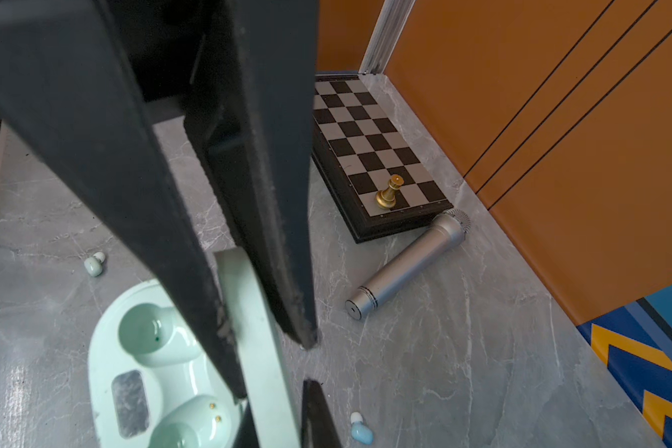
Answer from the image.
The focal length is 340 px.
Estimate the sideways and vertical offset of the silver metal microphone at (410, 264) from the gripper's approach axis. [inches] Move the gripper 6.4 in to the right and 6.7 in down.
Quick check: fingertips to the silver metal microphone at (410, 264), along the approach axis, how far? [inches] About 11.5 in along the axis.
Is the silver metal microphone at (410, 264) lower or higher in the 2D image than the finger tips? In the 2D image, the silver metal microphone at (410, 264) appears higher than the finger tips.
